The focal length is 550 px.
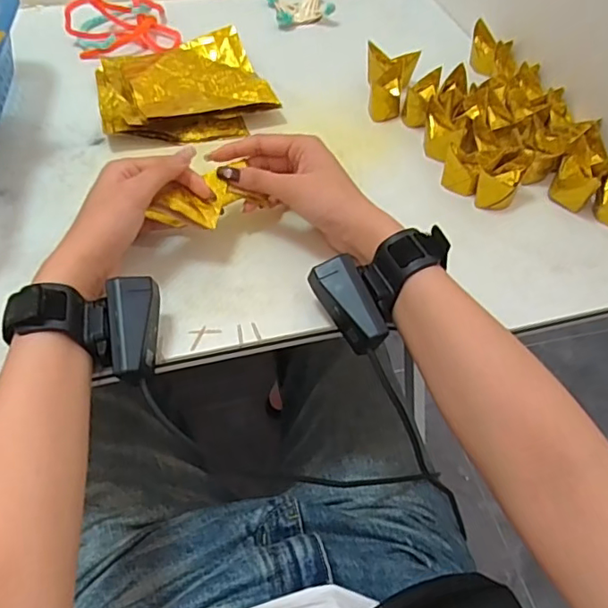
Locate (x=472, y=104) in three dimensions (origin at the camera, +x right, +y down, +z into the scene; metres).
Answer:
(0.173, -0.205, 0.569)

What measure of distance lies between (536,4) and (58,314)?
2.039 ft

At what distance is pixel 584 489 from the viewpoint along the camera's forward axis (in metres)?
0.282

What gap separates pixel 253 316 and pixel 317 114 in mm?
279

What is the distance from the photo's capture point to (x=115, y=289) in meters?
0.376

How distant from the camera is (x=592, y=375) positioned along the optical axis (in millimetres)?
1353

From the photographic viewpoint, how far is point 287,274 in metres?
0.454

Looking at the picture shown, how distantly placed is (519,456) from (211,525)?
0.277 metres

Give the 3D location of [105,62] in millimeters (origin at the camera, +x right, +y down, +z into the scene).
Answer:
(-220, -269, 617)

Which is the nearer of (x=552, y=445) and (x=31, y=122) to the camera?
(x=552, y=445)

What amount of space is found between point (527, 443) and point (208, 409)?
90.0 centimetres

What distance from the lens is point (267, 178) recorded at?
438 mm

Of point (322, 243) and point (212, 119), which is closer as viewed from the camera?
point (322, 243)

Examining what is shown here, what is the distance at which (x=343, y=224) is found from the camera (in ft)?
1.384

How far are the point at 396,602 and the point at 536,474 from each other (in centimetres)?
14.4

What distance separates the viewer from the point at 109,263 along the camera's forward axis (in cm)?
39.2

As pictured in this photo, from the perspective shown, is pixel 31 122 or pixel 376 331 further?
pixel 31 122

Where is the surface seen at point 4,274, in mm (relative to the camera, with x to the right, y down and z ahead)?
(-235, -23, 435)

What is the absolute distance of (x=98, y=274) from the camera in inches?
15.16

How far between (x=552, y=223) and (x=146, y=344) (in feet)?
1.216

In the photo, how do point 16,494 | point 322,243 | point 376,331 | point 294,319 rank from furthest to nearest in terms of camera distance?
point 322,243, point 294,319, point 376,331, point 16,494

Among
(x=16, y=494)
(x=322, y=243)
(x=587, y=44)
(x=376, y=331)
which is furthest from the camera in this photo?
(x=587, y=44)

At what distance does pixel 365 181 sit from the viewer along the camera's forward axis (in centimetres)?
53.0
